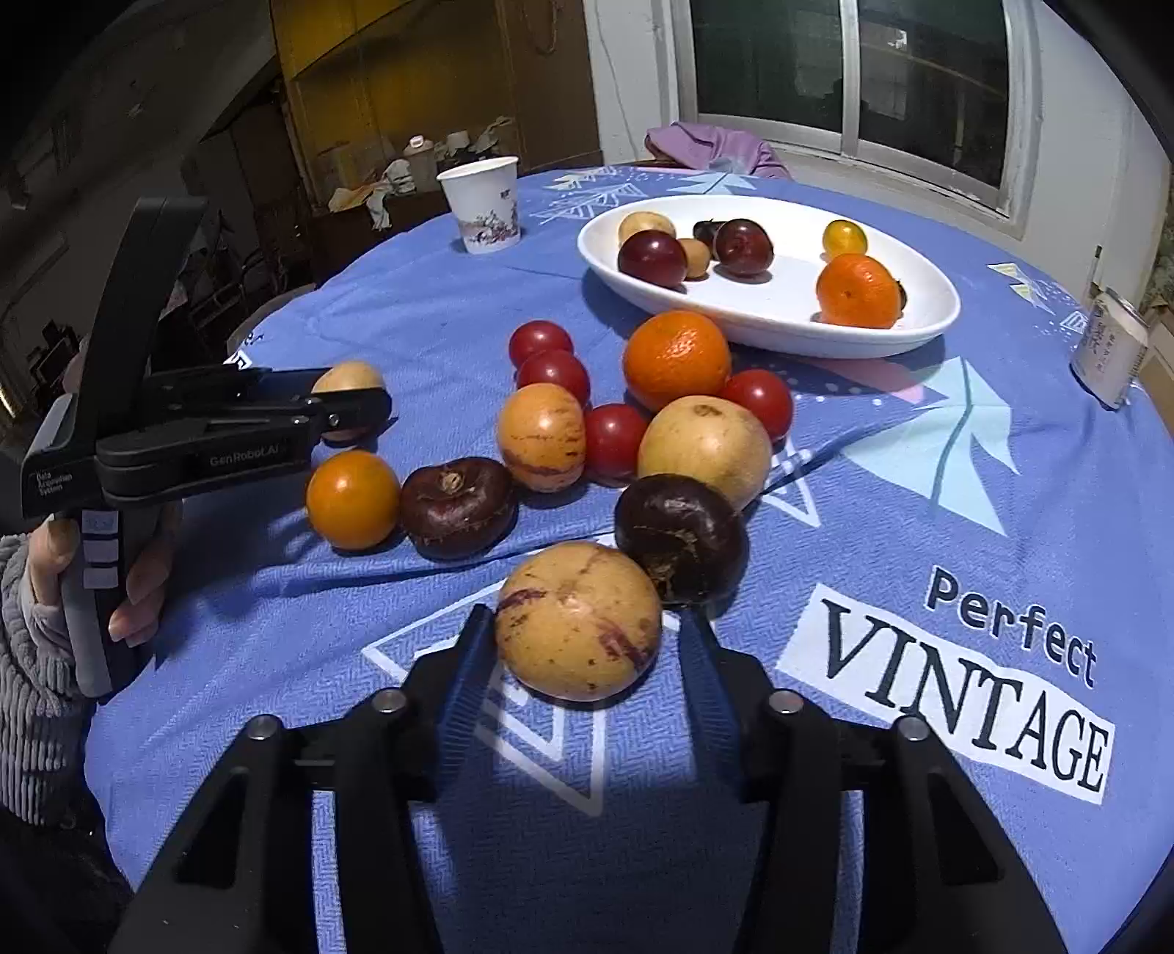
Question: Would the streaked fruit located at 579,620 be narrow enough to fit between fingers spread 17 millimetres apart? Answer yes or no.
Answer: no

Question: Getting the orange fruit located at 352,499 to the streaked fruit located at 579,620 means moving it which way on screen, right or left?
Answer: right

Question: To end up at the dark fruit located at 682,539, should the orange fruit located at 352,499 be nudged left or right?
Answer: right

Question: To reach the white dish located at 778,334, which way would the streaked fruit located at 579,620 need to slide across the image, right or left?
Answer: right

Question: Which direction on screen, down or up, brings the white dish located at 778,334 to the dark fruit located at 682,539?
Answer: down

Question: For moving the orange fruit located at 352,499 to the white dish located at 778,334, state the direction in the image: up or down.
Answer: up

